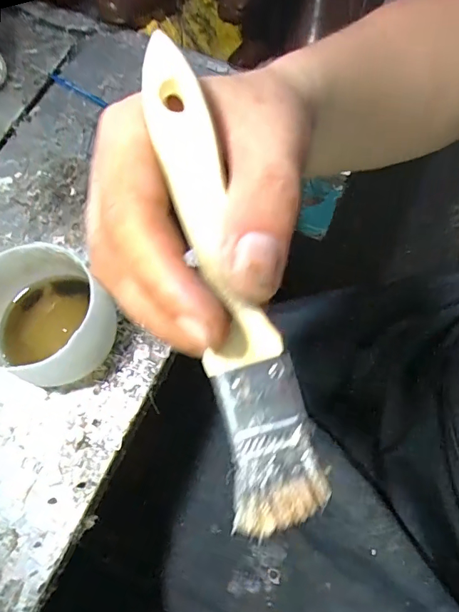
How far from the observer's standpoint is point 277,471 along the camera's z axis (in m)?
0.126

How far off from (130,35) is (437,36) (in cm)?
35.0

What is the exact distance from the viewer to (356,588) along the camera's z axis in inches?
15.18

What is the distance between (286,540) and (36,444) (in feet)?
0.861

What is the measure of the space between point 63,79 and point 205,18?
24.3cm

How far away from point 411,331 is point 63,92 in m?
0.426

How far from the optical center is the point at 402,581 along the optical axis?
359 millimetres

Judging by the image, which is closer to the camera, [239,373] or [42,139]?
[239,373]

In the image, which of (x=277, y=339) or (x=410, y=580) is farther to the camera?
(x=410, y=580)

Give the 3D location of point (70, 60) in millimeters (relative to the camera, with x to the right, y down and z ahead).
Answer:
(-170, -264, 470)

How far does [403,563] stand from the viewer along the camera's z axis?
0.360m

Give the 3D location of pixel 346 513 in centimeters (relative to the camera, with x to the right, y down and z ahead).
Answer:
(10.2, 18.0, 38.1)

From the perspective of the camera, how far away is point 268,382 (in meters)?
0.129

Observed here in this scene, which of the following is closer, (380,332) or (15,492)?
(15,492)

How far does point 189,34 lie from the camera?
57.2 centimetres

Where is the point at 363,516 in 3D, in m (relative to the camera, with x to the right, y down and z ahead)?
(0.115, 0.180, 0.376)

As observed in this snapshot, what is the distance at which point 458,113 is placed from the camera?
14.75 inches

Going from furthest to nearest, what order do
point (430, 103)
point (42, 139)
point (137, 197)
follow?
point (42, 139) > point (430, 103) > point (137, 197)

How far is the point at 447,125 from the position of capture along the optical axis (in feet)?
1.292

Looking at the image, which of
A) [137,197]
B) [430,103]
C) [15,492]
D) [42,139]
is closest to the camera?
[137,197]

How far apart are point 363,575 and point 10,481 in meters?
0.300

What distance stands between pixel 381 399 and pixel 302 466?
1.061ft

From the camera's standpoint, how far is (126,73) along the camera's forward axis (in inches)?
17.45
